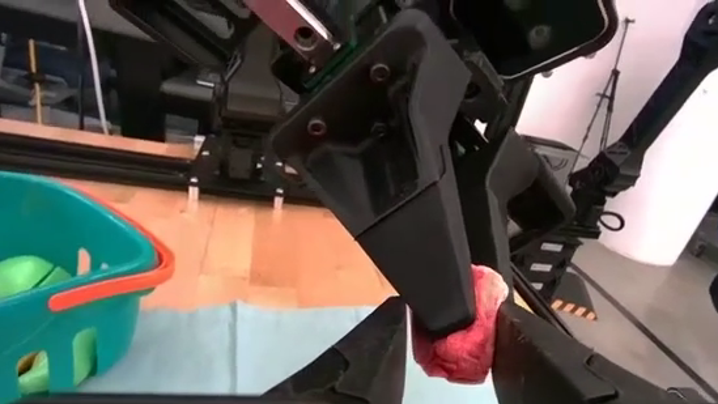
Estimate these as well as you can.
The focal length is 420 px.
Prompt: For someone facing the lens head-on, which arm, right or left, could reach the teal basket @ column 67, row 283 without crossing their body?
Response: right

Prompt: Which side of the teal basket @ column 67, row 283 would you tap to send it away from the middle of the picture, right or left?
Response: right

